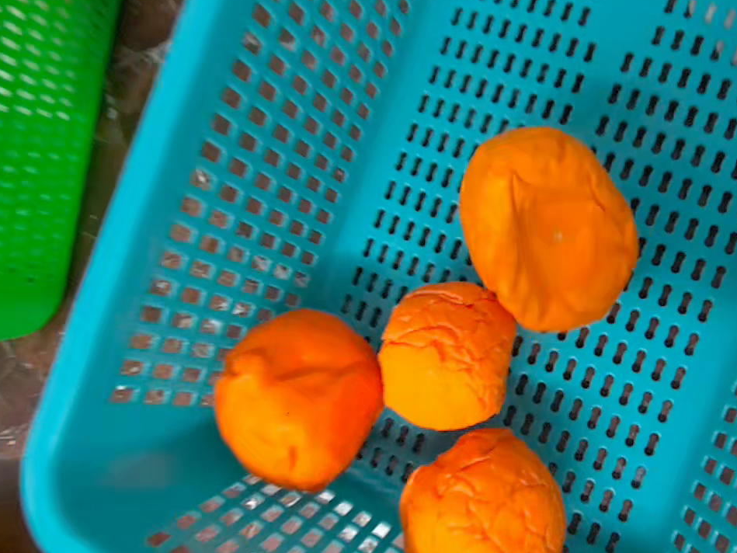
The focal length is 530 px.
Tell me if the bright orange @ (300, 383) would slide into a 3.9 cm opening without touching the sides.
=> no
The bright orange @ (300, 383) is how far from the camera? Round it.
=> 0.21 m
